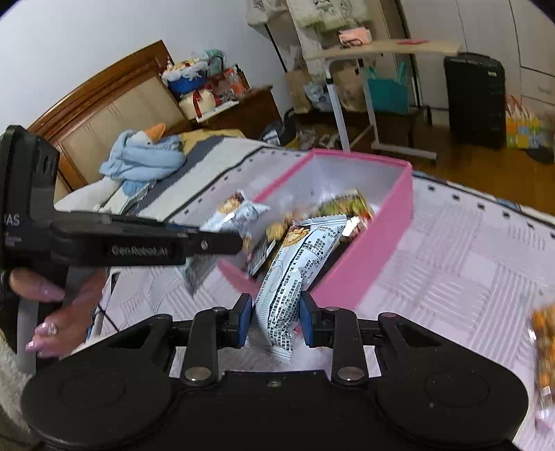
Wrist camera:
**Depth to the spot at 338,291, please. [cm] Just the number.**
29.1

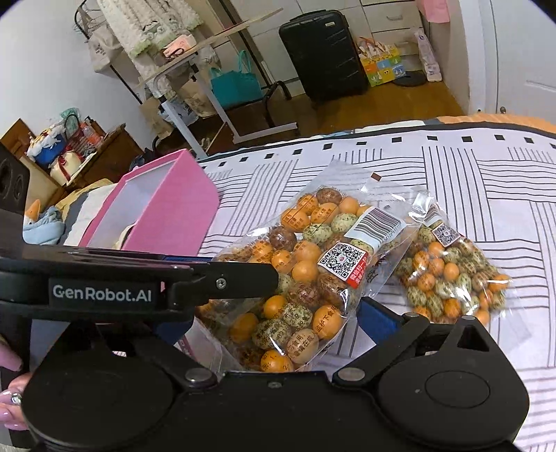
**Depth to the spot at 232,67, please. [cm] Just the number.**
147.7

